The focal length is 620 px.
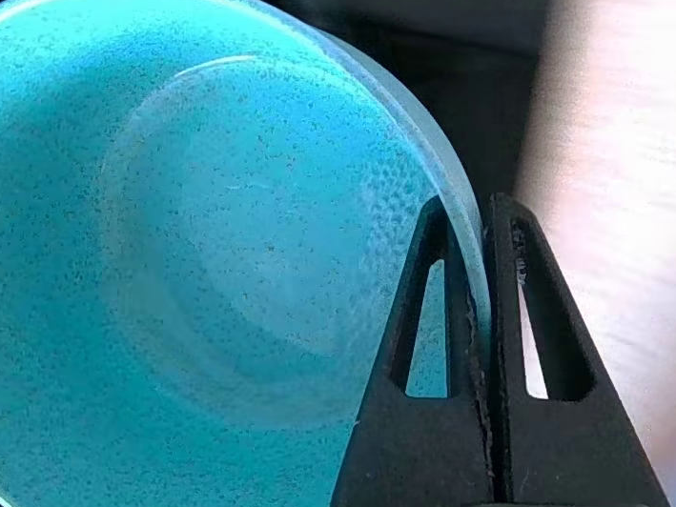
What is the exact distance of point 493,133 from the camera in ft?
0.674

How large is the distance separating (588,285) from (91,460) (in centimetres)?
15.9

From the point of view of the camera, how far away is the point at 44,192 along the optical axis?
16.8cm

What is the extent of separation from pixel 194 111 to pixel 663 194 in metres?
0.153

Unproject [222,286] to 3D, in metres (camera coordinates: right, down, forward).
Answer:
(-0.033, 0.009, 0.184)

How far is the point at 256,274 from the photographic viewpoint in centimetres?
18.1

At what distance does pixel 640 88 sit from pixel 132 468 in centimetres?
19.4

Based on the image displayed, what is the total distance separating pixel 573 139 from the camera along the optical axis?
20.2 centimetres

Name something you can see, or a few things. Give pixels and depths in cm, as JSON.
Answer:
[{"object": "teal bowl", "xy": [132, 268], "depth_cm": 18.4}]

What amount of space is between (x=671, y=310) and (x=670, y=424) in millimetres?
39

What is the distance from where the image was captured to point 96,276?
18.2 centimetres

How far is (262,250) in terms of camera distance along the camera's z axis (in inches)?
7.03

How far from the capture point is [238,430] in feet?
0.597

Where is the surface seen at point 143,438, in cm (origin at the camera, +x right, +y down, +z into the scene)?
(-5.2, 5.0, 17.6)

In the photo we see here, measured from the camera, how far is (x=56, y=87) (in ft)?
0.488
